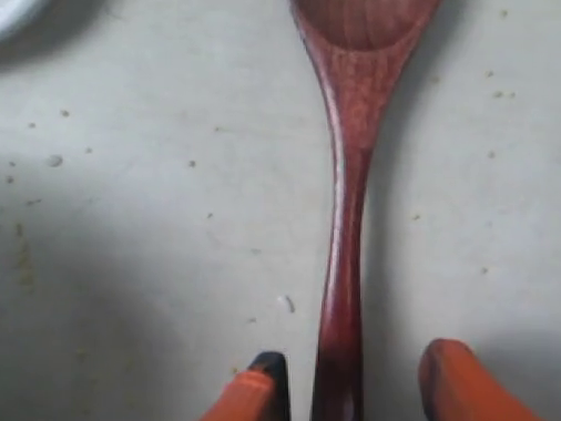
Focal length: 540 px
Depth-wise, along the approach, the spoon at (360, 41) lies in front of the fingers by 3.8 cm.
